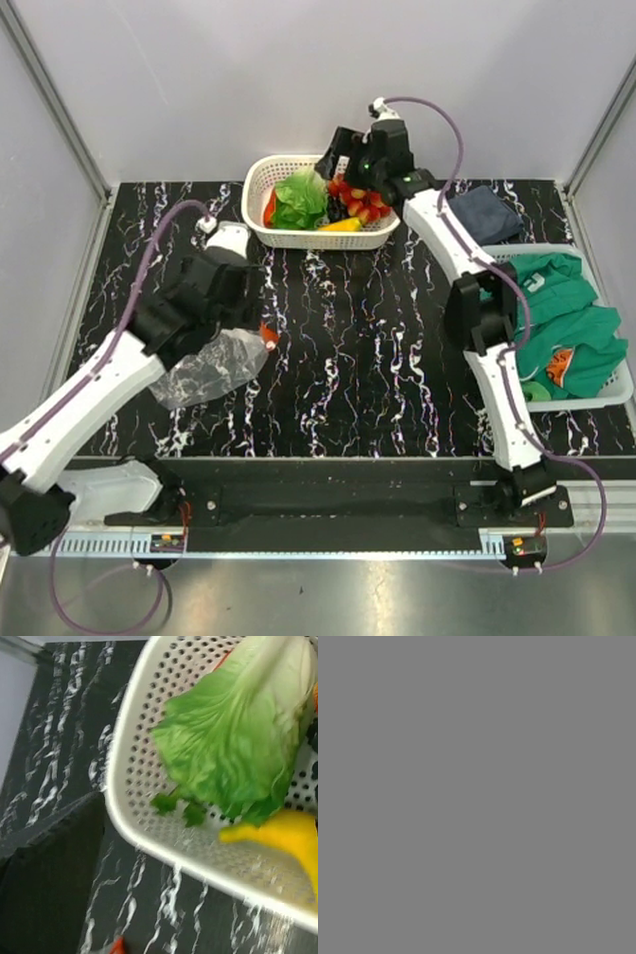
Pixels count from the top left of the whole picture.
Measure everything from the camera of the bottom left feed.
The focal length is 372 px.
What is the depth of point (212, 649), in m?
0.411
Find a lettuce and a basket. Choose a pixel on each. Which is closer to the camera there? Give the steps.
Lettuce: pixel (246, 723), depth ≈ 28.5 cm
Basket: pixel (133, 770), depth ≈ 38.3 cm
Compare the depths: 28.5 < 38.3
Closer: lettuce
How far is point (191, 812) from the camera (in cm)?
37.8
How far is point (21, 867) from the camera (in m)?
0.085
